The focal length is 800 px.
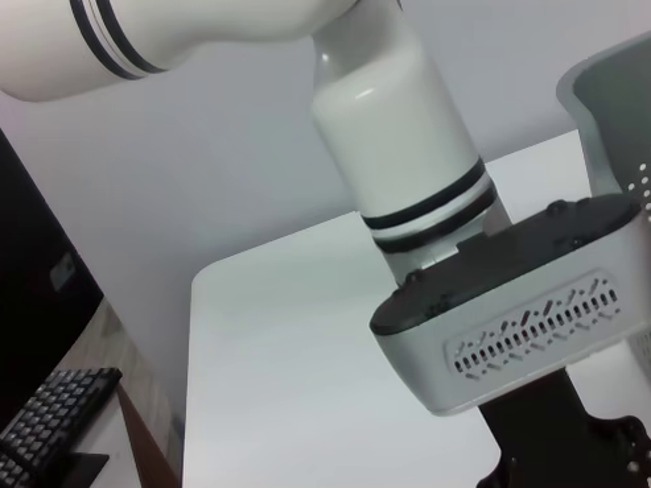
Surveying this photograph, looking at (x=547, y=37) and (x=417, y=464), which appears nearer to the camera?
(x=417, y=464)

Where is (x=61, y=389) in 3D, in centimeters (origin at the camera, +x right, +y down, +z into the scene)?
(-34.9, 19.4, 107.2)

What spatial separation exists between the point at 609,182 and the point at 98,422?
79.4 cm

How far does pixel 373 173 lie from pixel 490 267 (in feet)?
0.241

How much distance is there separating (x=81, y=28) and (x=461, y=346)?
0.221 m

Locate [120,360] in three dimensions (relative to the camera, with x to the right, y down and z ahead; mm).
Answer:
(-524, 300, 2065)

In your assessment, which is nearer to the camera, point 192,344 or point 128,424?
point 192,344

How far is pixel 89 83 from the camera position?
1.298ft

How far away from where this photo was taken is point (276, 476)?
1.848ft

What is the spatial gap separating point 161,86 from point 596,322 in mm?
557

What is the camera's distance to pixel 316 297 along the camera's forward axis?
2.378ft

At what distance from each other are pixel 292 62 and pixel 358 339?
0.282 m

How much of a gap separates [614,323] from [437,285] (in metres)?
0.072

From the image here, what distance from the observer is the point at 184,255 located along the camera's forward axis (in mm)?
876

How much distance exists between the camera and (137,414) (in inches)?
44.61

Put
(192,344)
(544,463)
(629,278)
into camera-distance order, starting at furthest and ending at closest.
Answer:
1. (192,344)
2. (544,463)
3. (629,278)

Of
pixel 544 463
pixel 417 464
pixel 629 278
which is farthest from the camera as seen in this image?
pixel 417 464

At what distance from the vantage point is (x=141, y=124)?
0.791m

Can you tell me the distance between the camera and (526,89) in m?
0.805

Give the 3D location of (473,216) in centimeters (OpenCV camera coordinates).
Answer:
(6.8, -1.2, 36.4)

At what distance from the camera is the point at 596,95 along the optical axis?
498 mm

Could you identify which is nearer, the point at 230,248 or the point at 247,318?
the point at 247,318

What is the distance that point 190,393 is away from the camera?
2.219ft
